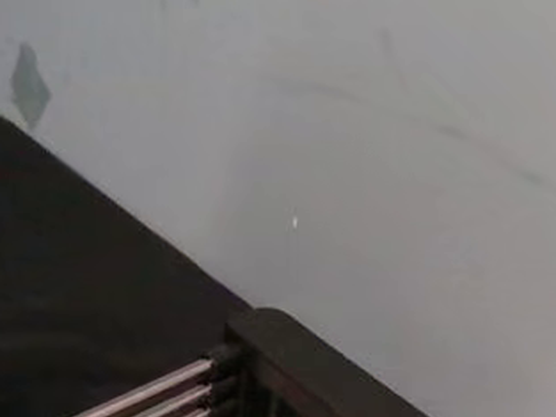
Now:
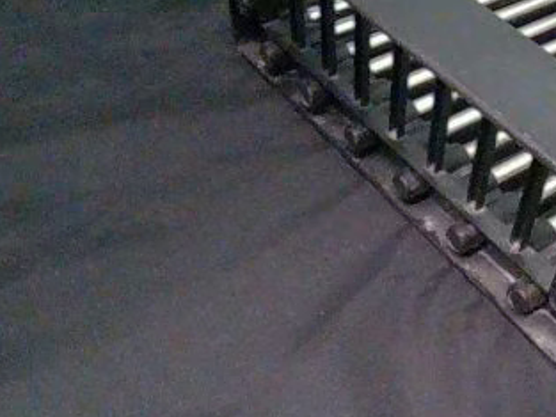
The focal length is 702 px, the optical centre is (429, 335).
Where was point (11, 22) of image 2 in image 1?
out of view
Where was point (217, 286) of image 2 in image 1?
out of view
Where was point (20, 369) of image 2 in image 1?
out of view
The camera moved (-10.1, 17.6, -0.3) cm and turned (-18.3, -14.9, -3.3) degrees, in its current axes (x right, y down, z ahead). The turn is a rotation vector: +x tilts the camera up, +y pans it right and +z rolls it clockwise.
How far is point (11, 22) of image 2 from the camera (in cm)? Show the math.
Match in image 1: out of view, so can't triangulate
Depth ≈ 31.3 cm
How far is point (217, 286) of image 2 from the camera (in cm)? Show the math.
Match in image 1: out of view, so can't triangulate
Depth ≈ 23.7 cm
